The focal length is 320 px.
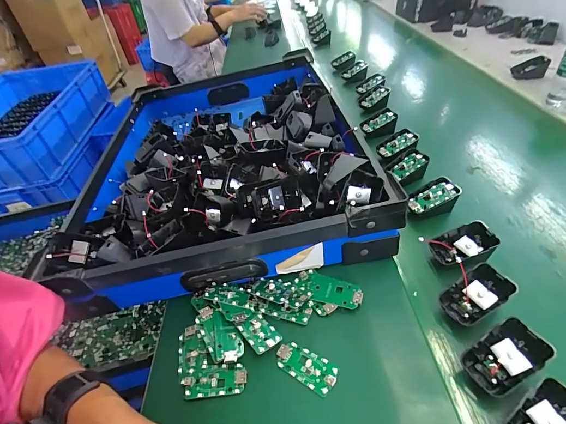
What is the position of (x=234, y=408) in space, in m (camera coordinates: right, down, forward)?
(-0.048, 0.192, 0.313)

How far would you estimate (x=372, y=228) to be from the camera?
36.3cm

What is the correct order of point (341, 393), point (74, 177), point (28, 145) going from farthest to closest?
point (74, 177)
point (28, 145)
point (341, 393)

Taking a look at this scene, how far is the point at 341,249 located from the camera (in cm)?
38.9

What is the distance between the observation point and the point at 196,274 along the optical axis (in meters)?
0.38

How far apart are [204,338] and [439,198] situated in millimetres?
360

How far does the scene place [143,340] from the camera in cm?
49.5

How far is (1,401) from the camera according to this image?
26.7 cm

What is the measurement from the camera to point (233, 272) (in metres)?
0.39

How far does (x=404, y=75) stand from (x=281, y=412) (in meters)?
1.76

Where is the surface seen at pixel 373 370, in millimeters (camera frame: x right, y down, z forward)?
(87, 152, 309)

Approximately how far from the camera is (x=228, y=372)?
13.05 inches

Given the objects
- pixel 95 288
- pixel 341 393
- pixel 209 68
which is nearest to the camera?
pixel 341 393

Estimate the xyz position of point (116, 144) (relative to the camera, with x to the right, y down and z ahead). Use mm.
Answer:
(-387, -158, 746)

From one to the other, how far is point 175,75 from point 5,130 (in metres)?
0.75

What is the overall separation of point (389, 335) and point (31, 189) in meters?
1.22

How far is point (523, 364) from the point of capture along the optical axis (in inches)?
11.40

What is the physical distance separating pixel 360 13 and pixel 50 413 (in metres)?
2.19

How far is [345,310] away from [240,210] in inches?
7.05

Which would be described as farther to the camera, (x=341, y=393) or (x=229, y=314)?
(x=229, y=314)

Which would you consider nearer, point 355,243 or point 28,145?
point 355,243

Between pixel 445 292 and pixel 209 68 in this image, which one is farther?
pixel 209 68

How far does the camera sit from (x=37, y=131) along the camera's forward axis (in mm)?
1025
